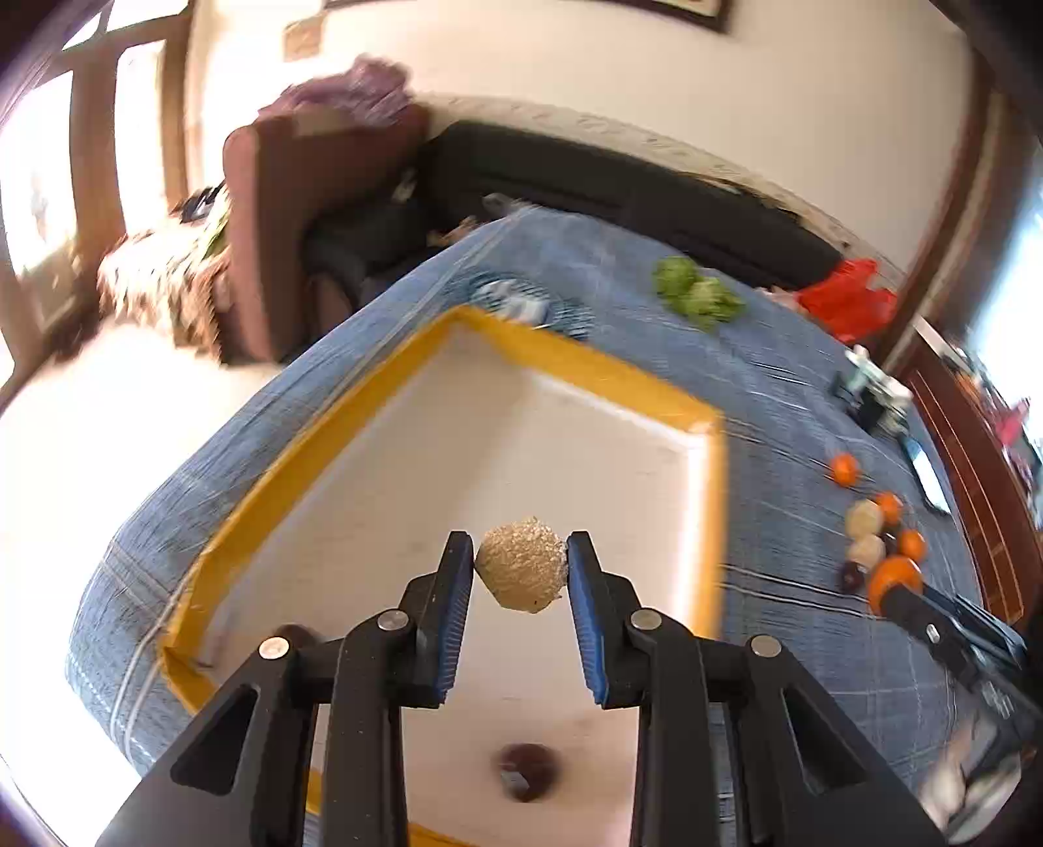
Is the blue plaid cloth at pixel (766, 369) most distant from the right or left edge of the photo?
left
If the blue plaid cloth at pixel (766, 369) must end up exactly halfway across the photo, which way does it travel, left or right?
left
